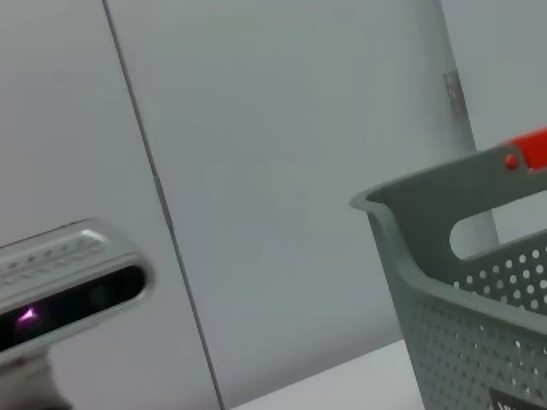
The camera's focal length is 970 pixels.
| the point at (111,172) camera depth | 84.8 centimeters |
| viewer distance to the point at (18,76) | 81.7 centimeters |
| dist the point at (165,279) to the point at (349,225) | 17.9 centimeters |
